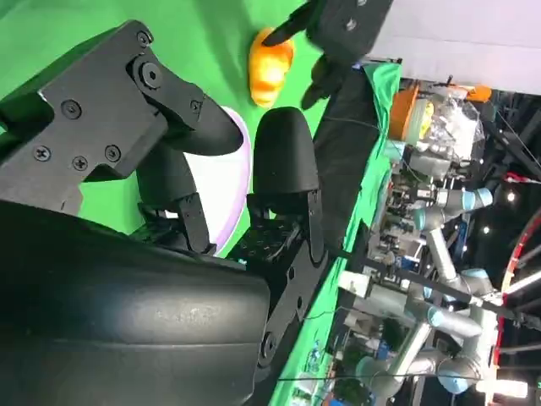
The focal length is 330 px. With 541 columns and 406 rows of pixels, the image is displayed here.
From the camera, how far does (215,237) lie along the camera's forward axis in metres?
0.452

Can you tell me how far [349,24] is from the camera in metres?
0.290

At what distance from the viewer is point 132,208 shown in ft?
1.088

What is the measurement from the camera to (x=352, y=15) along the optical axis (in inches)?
11.36

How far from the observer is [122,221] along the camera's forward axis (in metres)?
0.326
